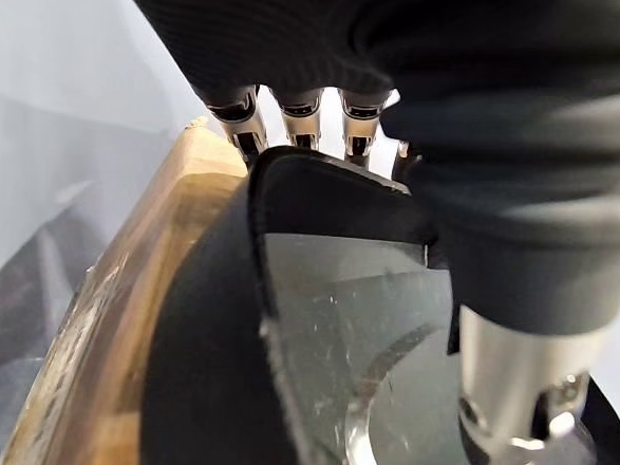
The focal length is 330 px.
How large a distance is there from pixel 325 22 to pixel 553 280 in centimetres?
6.4

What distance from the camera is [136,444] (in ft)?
0.279

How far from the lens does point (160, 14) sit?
7.7 centimetres

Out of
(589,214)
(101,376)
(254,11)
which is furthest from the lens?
(101,376)

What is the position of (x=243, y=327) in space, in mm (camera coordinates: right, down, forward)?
(-13, 19, 67)

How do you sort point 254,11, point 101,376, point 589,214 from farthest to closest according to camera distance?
point 101,376 > point 254,11 > point 589,214

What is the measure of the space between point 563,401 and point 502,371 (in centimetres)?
1.5

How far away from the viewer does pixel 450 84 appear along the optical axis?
54 millimetres

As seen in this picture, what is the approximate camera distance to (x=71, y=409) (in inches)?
4.06

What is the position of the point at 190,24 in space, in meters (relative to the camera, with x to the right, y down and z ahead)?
(-0.027, -0.046, 0.079)

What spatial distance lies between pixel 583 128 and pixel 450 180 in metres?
0.020

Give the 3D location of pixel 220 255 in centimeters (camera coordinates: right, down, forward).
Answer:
(-2.3, 0.6, 8.5)

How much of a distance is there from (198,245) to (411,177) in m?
0.065

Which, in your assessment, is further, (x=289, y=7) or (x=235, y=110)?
(x=235, y=110)

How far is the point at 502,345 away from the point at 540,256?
0.024 m

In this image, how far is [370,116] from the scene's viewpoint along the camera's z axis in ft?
0.451

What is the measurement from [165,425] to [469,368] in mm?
73

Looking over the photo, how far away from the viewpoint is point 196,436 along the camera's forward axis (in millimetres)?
66

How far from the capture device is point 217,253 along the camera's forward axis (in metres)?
0.087

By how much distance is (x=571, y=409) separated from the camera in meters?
0.072

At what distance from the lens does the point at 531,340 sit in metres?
0.064

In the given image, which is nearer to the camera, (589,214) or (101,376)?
(589,214)
